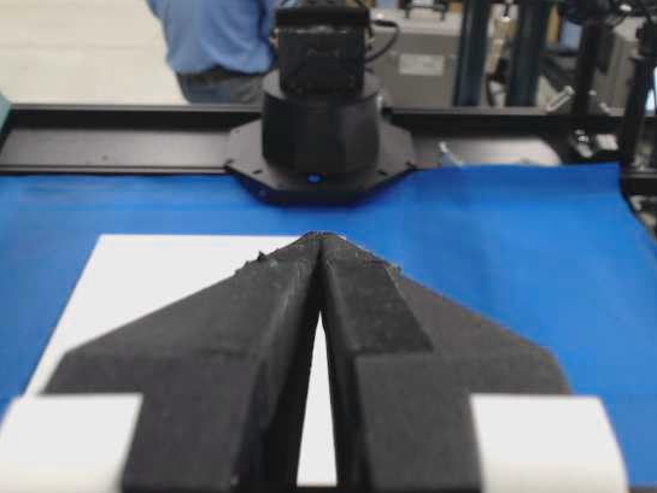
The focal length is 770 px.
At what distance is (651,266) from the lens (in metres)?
0.676

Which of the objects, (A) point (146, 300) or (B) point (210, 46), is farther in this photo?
(B) point (210, 46)

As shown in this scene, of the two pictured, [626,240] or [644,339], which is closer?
[644,339]

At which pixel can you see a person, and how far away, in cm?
[224, 15], 200.2 cm

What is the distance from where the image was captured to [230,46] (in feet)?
6.746

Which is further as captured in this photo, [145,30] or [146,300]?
[145,30]

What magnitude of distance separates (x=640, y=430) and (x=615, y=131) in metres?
0.886

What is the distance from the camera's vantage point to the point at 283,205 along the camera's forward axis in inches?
29.88

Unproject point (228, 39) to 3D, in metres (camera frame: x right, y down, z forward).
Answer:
(-0.269, -0.557, 2.043)

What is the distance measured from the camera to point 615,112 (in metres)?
0.923

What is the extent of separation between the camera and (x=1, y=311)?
4.37 inches

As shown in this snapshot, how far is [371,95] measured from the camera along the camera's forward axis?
0.759m

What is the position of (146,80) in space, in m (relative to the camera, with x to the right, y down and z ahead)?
(-0.792, -0.724, 3.309)

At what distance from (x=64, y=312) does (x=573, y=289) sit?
3.09 inches

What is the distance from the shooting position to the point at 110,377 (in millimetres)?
64

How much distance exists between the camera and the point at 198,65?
2084mm

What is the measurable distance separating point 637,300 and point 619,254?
61.4cm

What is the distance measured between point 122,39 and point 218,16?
6.555ft
